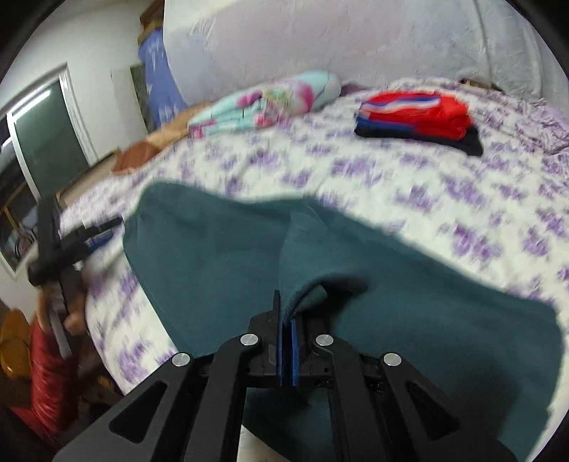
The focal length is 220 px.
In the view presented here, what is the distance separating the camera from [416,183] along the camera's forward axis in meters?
0.221

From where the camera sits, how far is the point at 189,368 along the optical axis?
0.060 meters

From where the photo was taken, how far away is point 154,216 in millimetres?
250

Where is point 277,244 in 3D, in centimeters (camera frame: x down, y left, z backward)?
(0.3, 0.7, -18.2)

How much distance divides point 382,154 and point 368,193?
12.2 centimetres

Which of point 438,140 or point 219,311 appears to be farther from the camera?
point 438,140

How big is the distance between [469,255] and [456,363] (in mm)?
95

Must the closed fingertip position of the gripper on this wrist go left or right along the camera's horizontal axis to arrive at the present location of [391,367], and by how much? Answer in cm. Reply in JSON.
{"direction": "right", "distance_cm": 3.5}

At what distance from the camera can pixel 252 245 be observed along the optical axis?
18.8cm

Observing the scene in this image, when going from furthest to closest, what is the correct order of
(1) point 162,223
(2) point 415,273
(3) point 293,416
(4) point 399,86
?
(4) point 399,86 → (1) point 162,223 → (2) point 415,273 → (3) point 293,416

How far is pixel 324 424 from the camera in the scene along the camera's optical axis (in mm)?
81

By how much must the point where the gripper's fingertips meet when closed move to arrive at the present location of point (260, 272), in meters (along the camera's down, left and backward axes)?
(-0.013, 0.021, -0.036)

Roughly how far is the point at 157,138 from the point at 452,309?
3.010ft

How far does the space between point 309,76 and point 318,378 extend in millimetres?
810

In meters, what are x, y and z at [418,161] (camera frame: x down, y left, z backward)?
(-0.115, -0.190, -0.258)

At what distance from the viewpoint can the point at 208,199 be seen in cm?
24.5

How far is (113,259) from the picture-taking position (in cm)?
23.1

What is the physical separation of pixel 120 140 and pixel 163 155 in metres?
1.155

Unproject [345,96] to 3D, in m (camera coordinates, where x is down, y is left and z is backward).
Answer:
(-0.536, -0.219, -0.660)

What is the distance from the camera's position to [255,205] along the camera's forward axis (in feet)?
0.719

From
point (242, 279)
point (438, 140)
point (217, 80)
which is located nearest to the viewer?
point (242, 279)

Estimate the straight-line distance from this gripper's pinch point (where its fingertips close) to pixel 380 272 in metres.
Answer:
0.065

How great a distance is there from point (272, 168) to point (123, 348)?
31.7 cm

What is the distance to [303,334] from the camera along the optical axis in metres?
0.086

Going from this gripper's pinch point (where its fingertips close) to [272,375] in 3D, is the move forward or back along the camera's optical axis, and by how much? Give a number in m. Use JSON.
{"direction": "back", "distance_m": 0.064}

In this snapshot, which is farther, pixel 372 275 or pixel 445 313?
pixel 372 275

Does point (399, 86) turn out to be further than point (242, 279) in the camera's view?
Yes
